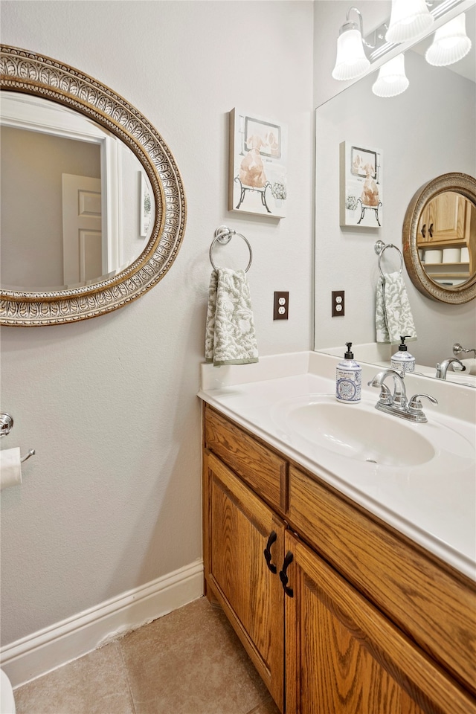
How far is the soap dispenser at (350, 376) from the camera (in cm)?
117.1
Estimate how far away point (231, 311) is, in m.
1.25
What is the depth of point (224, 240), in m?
1.31
